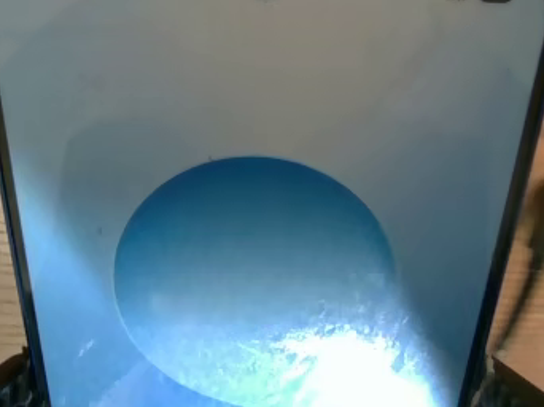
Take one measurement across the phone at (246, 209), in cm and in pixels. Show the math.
True size ≈ 7.5 cm
Edge pixels: (5, 209), (517, 209)
Size in the image = 517 - 5 = 512 px
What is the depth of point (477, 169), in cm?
7.3
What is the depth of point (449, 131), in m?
0.070
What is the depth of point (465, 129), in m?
0.070
